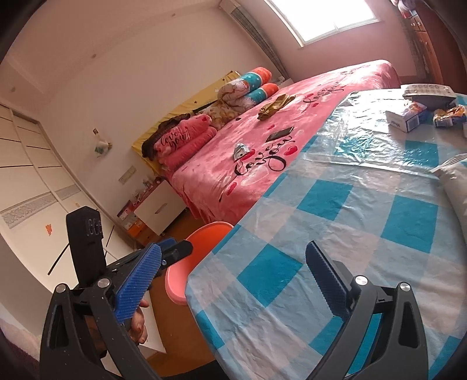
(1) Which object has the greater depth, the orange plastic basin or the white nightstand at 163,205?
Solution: The white nightstand
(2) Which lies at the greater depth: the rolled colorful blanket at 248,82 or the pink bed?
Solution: The rolled colorful blanket
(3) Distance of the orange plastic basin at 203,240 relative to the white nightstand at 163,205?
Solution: 1517 millimetres
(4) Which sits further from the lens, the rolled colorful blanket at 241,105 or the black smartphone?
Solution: The rolled colorful blanket
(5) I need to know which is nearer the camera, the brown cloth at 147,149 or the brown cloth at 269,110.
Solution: The brown cloth at 269,110
